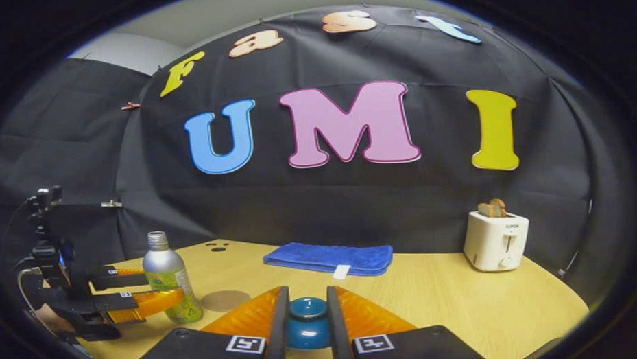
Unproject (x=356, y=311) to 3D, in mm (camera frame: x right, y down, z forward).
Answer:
(23, 81, 91)

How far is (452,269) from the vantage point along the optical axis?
359mm

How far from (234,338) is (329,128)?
20.81 inches

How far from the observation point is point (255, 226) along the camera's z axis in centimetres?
67.4

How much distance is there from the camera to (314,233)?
0.606m

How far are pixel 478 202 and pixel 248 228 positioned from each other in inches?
29.15

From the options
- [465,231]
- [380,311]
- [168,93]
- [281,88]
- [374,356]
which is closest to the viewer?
[374,356]

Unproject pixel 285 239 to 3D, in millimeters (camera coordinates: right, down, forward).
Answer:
(-107, 221, 646)

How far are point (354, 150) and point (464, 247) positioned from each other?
16.67 inches

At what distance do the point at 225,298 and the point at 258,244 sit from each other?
15.62 inches

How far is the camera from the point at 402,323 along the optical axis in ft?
0.234

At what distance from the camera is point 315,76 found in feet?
1.653

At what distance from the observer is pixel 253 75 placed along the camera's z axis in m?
0.559

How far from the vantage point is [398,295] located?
0.299 metres

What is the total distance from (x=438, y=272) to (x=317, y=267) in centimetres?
30.2

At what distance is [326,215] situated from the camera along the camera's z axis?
1.908 feet

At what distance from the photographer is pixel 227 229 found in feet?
2.369

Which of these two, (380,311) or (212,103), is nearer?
(380,311)

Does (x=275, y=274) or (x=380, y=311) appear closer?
(x=380, y=311)

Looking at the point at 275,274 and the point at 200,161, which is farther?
the point at 200,161

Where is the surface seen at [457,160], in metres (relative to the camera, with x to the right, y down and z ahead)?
(0.341, -0.074, 0.421)

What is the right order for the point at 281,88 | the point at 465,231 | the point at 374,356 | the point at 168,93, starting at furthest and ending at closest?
the point at 168,93
the point at 281,88
the point at 465,231
the point at 374,356

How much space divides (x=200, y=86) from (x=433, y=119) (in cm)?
80.3
